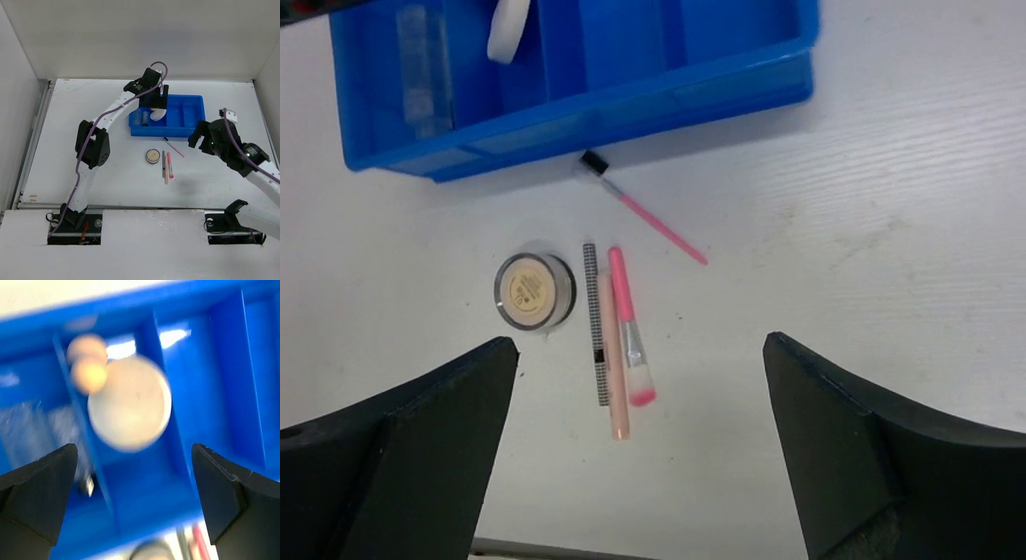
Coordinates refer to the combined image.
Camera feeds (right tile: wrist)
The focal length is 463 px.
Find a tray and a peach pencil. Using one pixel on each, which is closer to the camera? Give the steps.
Tray: pixel (629, 93), depth ~ 26.4 cm
Peach pencil: pixel (614, 373), depth ~ 35.7 cm
Depths: 26.4 < 35.7
Answer: tray
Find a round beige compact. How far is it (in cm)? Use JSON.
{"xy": [528, 291], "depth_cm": 36.1}
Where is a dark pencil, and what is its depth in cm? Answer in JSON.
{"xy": [593, 321], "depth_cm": 36.3}
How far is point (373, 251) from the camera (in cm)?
45.4
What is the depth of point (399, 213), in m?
0.44
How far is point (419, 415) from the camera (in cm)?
8.9
